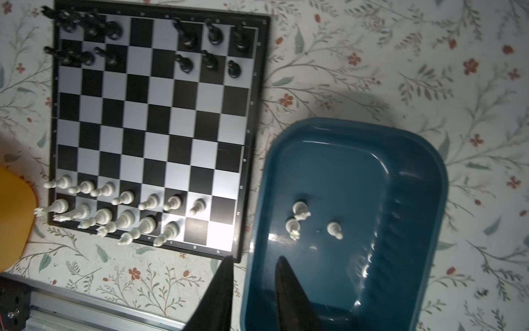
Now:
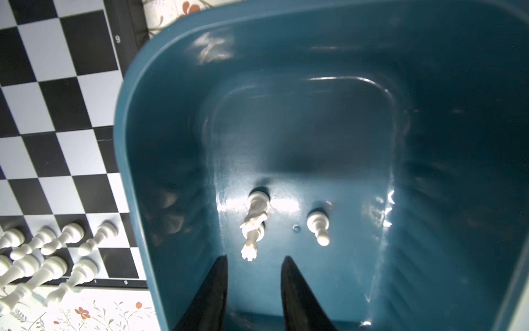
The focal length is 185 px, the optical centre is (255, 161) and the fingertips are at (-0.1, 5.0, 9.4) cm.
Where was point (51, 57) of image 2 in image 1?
[210, 101]
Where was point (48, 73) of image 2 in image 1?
[204, 107]
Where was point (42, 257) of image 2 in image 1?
[138, 215]
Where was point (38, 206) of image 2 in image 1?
[156, 179]
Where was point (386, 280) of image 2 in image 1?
[370, 278]
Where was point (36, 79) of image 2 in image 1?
[195, 108]
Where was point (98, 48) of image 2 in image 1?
[238, 103]
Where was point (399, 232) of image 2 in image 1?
[380, 245]
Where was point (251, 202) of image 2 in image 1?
[298, 206]
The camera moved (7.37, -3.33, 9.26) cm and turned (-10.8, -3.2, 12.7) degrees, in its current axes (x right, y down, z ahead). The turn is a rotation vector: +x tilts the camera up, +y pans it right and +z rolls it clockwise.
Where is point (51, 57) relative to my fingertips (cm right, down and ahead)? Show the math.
Same point in image 1: (210, 101)
Lens distortion: small
Corrected for the turn = (210, 101) rotated by (10.8, 3.2, -12.7) degrees = (201, 72)
Parallax in x = 201 − 51 = 150 px
Pixels from centre = 201 − 255 = -54 px
Depth = (focal length × move right − pixels from centre × move ahead) ÷ parallax = (185 × 7.37 − (-54) × 9.26) ÷ 150 = (1363.45 − (-500.04)) ÷ 150 = 1863.49 ÷ 150 = 12.4 cm
Right of the camera ≈ -13.7 cm
Down from the camera ≈ -6.6 cm
Offset = (right, down, depth) − fingertips = (-13.7, -6.6, 12.4) − (-0.1, 5.0, 9.4) = (-13.6, -11.6, 3.0) cm
Between the fingers? no
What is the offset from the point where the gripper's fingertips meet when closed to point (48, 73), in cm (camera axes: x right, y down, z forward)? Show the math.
Same point in image 1: (204, 107)
Lens distortion: small
Corrected for the turn = (204, 107) rotated by (10.8, 3.2, -12.7) degrees = (197, 81)
Parallax in x = 197 − 48 = 149 px
Pixels from centre = 197 − 255 = -58 px
Depth = (focal length × move right − pixels from centre × move ahead) ÷ parallax = (185 × 7.37 − (-58) × 9.26) ÷ 149 = (1363.45 − (-537.08)) ÷ 149 = 1900.53 ÷ 149 = 12.8 cm
Right of the camera ≈ -14.4 cm
Down from the camera ≈ -5.7 cm
Offset = (right, down, depth) − fingertips = (-14.4, -5.7, 12.8) − (-0.1, 5.0, 9.4) = (-14.3, -10.7, 3.4) cm
Between the fingers? no
